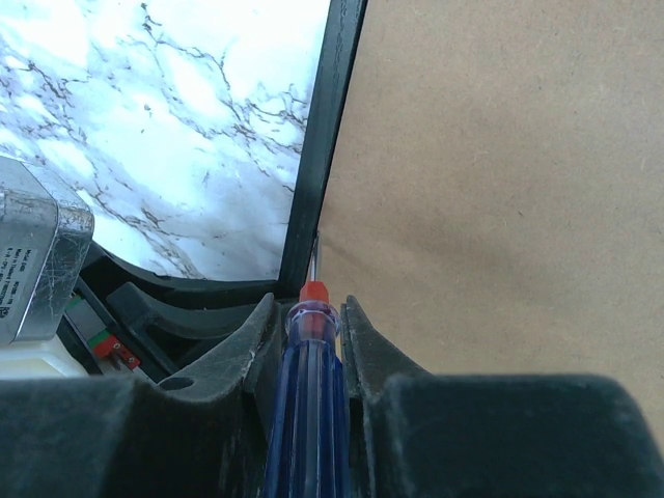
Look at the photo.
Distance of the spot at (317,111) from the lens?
It's roughly 20.5 cm from the lens.
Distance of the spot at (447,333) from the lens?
It's roughly 23.4 cm from the lens.
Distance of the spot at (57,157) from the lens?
It's roughly 27.2 cm from the lens.
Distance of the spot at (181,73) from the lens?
It's roughly 22.9 cm from the lens.
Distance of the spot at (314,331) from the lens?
It's roughly 13.3 cm from the lens.
